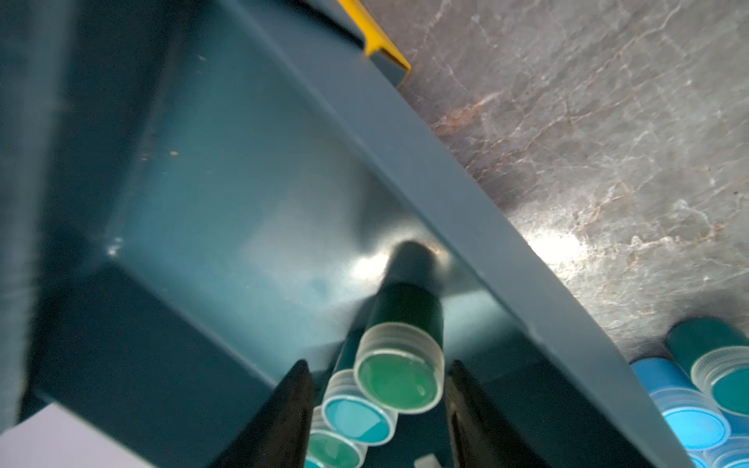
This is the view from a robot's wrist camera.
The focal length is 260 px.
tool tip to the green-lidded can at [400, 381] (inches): 0.4
